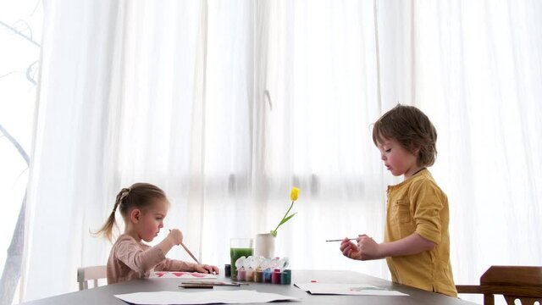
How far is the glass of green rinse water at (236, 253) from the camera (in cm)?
143.8
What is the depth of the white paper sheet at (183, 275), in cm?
144.3
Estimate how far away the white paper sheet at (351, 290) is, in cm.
107.7
